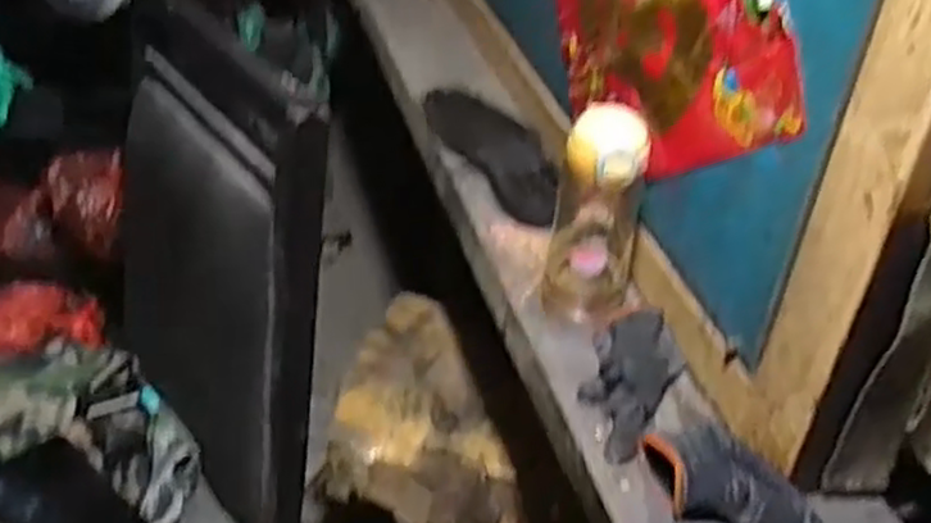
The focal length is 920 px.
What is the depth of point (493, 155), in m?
1.050
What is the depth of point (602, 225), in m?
0.762
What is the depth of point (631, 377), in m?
0.737
